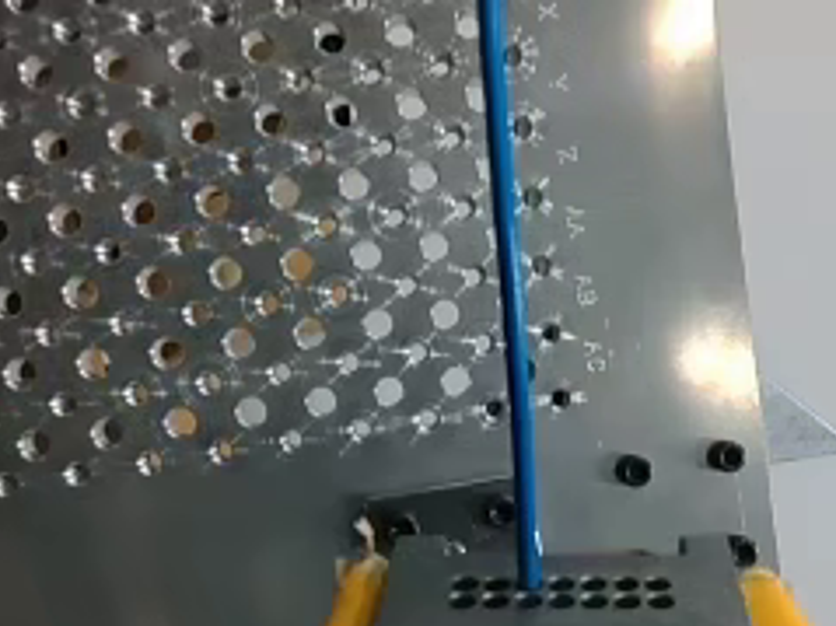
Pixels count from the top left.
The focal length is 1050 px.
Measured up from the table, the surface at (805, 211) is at 0 millimeters.
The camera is 342 millimeters above the table.
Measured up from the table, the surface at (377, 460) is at 31 millimeters.
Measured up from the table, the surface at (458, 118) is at 26 millimeters.
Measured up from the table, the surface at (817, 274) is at 0 millimeters.
